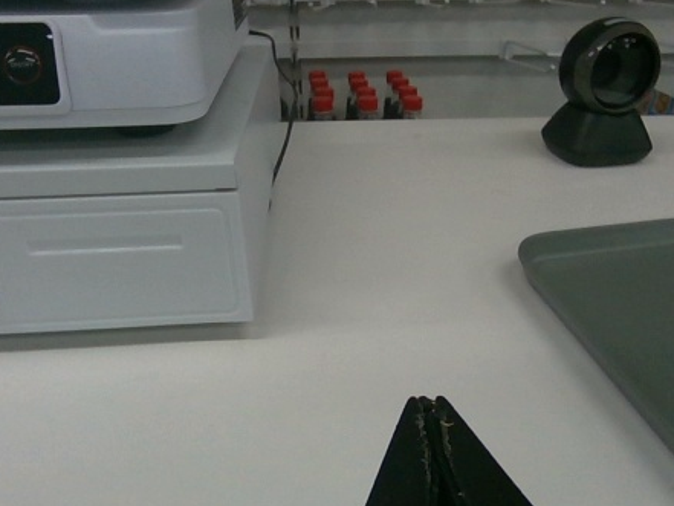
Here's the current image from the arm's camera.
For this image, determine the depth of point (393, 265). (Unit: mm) 446 mm.
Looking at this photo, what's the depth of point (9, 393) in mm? 331 mm.
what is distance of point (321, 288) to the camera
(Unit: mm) 419 mm.
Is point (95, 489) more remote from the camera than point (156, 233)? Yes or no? No.
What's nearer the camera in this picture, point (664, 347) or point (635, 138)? Point (664, 347).
